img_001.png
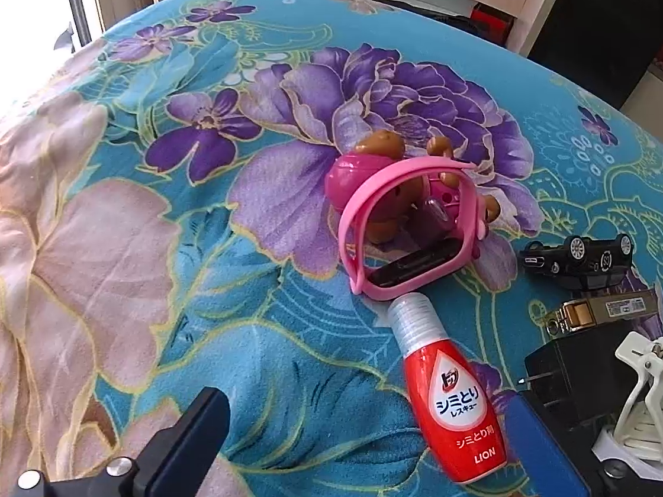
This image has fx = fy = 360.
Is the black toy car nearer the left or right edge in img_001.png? Right
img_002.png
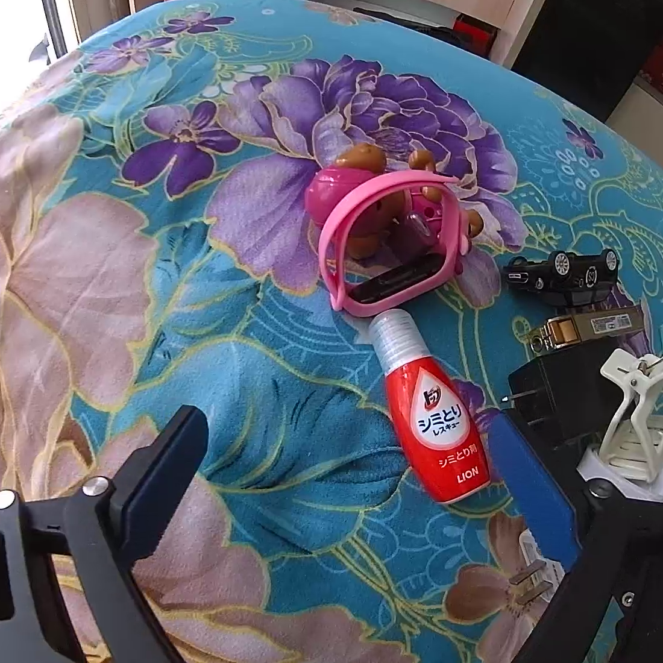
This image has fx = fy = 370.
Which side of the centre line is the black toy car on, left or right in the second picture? Right
